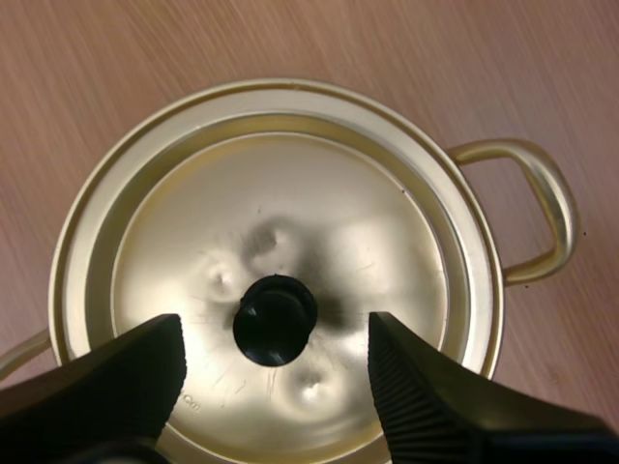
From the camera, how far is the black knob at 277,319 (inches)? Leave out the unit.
4.7
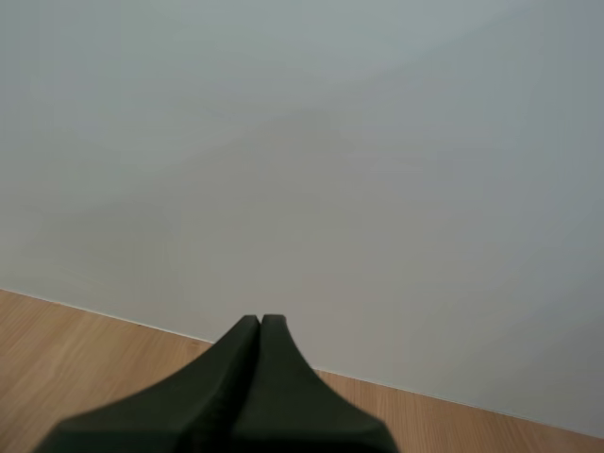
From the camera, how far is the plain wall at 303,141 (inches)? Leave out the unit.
11.2
